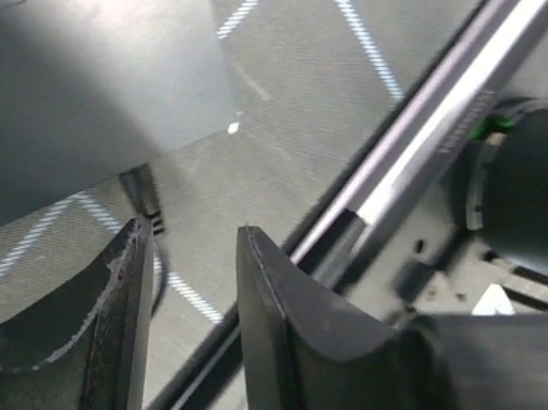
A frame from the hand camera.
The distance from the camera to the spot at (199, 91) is 14 centimetres.
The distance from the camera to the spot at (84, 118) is 12 centimetres.
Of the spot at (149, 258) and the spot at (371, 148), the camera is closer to the spot at (149, 258).
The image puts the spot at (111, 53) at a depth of 12 centimetres.
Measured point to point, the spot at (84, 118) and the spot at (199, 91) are 3 centimetres apart.
